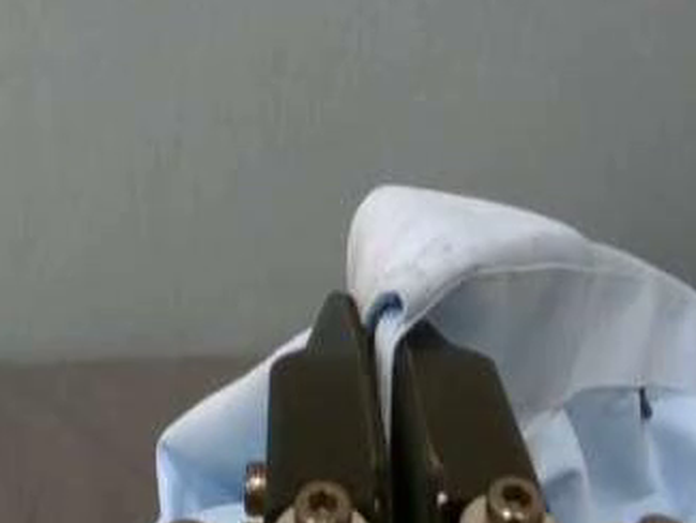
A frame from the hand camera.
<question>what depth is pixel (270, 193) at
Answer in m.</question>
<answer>Somewhere near 0.515 m.</answer>
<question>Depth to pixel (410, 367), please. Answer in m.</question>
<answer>About 0.121 m.</answer>
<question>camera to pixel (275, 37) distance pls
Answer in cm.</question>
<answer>It's 46.9 cm away.</answer>
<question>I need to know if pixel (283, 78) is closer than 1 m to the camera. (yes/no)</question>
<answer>yes</answer>
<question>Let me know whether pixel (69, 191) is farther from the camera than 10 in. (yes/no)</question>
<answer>yes</answer>
